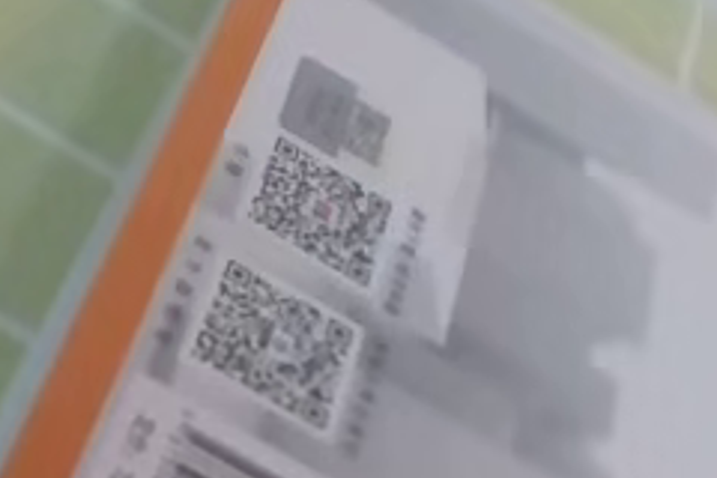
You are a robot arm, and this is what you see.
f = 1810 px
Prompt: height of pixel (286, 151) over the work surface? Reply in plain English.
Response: It's 17 millimeters up.

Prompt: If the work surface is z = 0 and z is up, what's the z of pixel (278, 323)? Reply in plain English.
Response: Its height is 17 millimeters.

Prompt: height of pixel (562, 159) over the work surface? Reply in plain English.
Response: Its height is 17 millimeters.

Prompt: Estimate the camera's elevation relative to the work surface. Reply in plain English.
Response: The camera is at 180 millimeters.

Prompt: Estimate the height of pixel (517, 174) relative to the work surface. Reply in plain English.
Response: It's 17 millimeters up.

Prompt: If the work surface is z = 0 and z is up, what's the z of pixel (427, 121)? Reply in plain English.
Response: Its height is 17 millimeters.

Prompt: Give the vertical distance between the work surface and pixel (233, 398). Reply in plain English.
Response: Its height is 16 millimeters.

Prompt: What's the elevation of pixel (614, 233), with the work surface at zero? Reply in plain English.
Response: Its height is 17 millimeters.

